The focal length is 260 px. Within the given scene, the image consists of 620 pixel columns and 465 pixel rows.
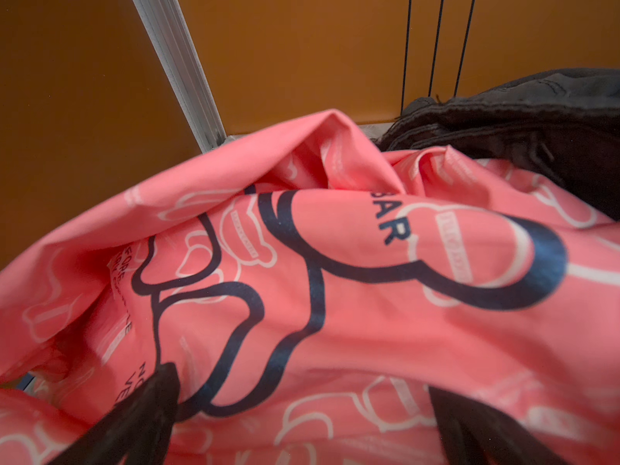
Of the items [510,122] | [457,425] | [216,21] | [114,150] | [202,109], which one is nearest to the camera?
[457,425]

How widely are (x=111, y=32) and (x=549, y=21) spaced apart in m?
0.53

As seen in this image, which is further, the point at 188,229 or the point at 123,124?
the point at 123,124

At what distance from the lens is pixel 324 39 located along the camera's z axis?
1.209 feet

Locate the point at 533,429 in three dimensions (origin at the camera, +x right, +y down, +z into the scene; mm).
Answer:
(62, 51, 73)

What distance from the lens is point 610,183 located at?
88 mm

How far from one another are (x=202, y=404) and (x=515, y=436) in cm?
8.9

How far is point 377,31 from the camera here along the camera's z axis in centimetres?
35.1

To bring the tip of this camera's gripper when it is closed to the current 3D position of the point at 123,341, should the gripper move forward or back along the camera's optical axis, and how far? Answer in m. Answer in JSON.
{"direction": "forward", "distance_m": 0.027}

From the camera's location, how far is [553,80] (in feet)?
0.86

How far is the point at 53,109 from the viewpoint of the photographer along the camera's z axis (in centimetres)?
25.7

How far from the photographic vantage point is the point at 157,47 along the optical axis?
37.9cm

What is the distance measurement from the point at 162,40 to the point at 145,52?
0.118 feet

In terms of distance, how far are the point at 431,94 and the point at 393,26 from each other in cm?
10.6

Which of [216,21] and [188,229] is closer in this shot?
[188,229]

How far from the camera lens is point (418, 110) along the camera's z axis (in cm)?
13.6

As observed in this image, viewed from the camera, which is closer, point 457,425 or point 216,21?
point 457,425

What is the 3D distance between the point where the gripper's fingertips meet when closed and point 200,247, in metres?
0.06

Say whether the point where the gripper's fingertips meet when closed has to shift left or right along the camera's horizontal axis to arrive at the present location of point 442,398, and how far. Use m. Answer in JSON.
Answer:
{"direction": "right", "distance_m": 0.043}

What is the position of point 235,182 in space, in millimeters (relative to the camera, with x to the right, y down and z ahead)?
(-28, -18, 99)

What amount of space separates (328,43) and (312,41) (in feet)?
0.08

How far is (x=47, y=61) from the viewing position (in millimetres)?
251

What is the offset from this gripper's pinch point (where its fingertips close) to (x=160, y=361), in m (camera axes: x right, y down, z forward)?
(-0.053, -0.005, 0.000)

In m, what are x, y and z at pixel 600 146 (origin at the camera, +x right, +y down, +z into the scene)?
(0.093, -0.026, 0.084)

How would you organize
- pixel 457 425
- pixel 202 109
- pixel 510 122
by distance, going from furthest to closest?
pixel 202 109 → pixel 510 122 → pixel 457 425

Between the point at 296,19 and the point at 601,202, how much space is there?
0.40m

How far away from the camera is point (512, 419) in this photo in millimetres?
70
